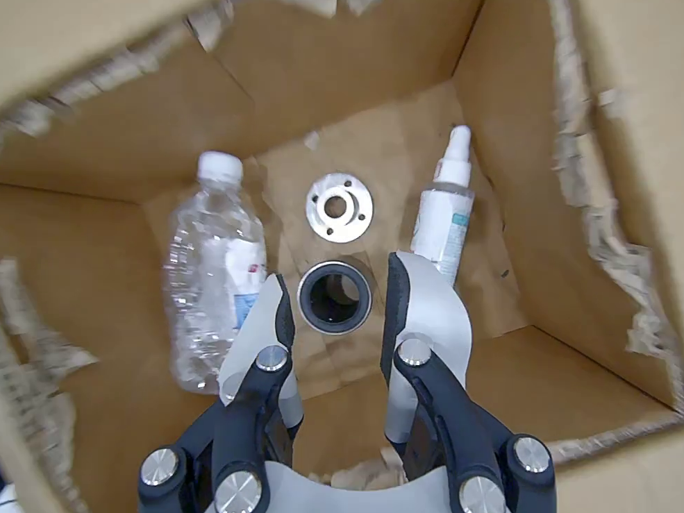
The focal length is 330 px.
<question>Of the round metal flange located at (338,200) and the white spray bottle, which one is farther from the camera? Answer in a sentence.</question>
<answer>Checking the white spray bottle against the round metal flange located at (338,200), the farther from the camera turns out to be the round metal flange.</answer>
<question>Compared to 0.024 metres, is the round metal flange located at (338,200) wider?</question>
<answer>Yes</answer>
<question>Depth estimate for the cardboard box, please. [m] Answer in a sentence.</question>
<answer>In this image, the depth of the cardboard box is roughly 0.12 metres.</answer>
